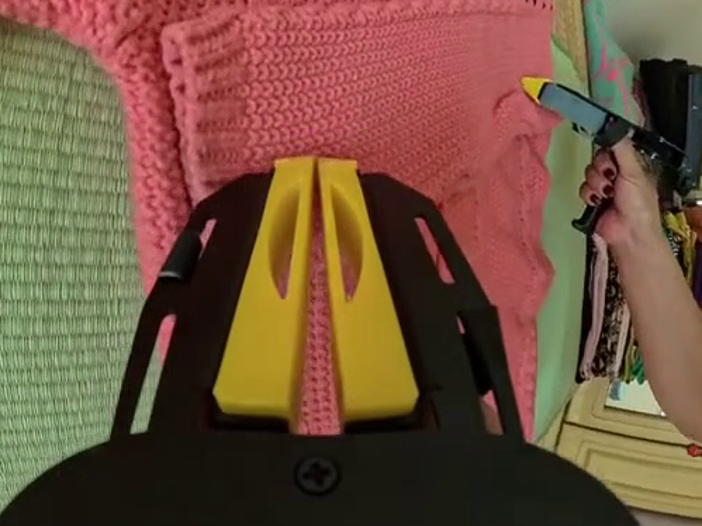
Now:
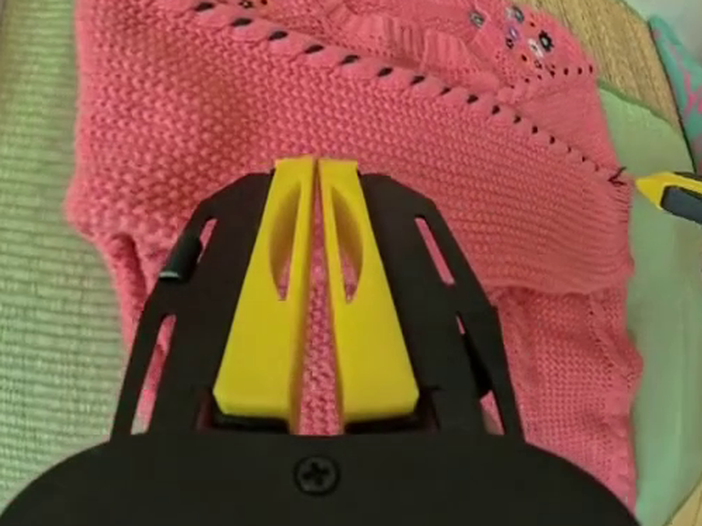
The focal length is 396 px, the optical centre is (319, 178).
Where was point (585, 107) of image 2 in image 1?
[541, 38]
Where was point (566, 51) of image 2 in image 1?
out of view
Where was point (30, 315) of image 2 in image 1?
out of view
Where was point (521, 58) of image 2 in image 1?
out of view
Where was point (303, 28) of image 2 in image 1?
out of view
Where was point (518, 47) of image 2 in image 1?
out of view
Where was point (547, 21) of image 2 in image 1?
out of view
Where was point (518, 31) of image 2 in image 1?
out of view
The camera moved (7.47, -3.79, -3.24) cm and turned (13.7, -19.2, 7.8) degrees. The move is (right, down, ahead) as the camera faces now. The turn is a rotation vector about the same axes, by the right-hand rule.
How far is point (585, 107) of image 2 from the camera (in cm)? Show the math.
In image 1: (541, 38)
Lens distortion: too large to triangulate
Estimated depth ≈ 34.6 cm
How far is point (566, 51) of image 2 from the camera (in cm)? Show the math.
In image 1: out of view, so can't triangulate
Estimated depth ≈ 36.3 cm
